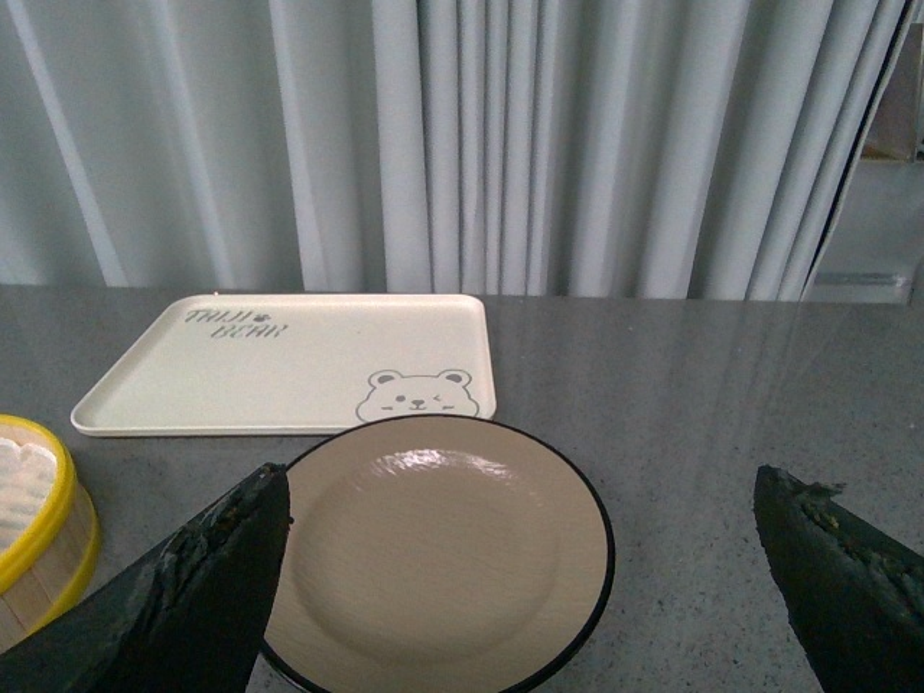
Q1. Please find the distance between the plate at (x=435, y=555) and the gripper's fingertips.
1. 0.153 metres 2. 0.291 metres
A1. 2

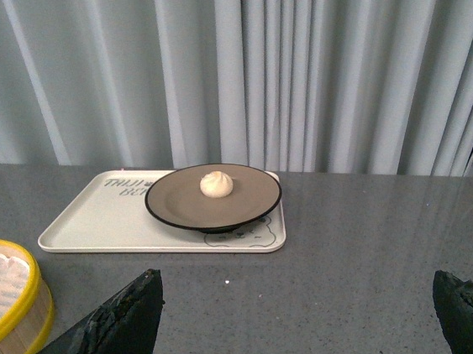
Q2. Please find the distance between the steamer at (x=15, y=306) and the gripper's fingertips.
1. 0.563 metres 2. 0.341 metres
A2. 2

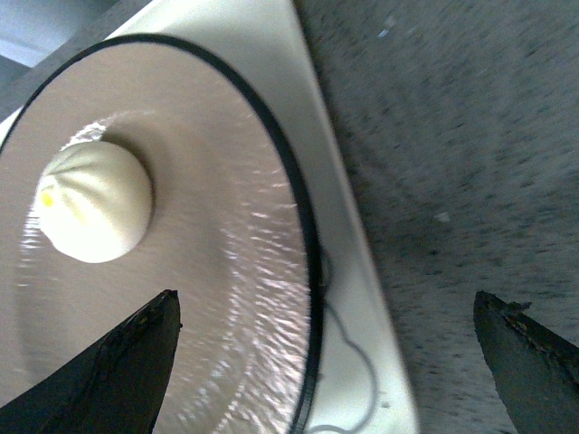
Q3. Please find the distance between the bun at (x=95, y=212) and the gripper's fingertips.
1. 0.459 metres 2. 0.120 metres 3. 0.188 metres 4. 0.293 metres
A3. 2

